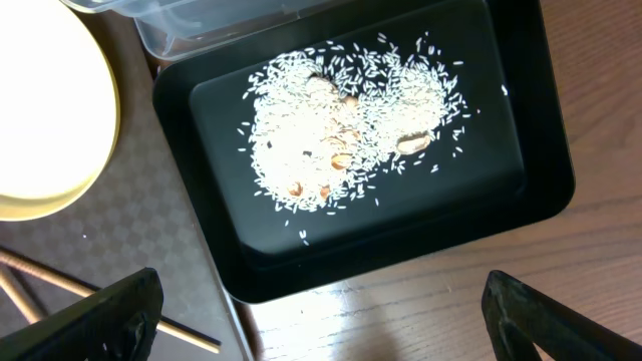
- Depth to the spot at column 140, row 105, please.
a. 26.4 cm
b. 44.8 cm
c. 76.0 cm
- a. 26.4 cm
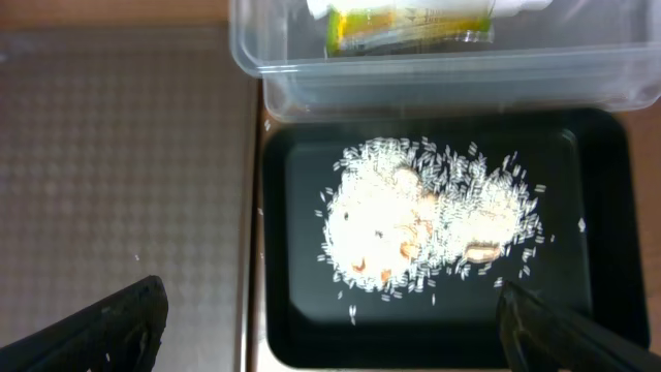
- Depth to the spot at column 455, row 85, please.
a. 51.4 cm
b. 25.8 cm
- b. 25.8 cm
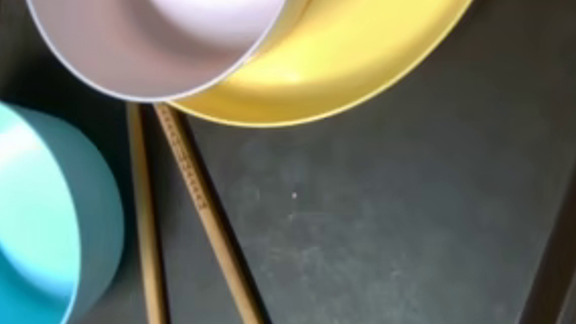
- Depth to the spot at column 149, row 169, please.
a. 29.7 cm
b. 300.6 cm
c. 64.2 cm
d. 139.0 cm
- a. 29.7 cm
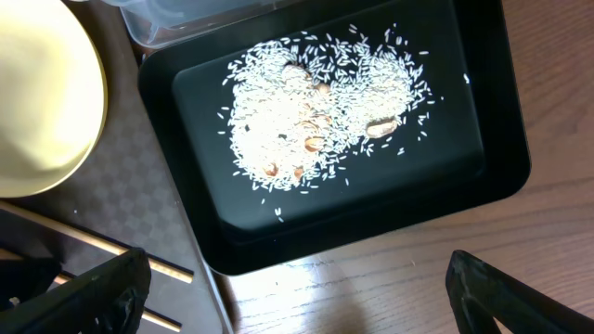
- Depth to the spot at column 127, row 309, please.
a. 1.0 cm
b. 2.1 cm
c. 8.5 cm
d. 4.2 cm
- c. 8.5 cm
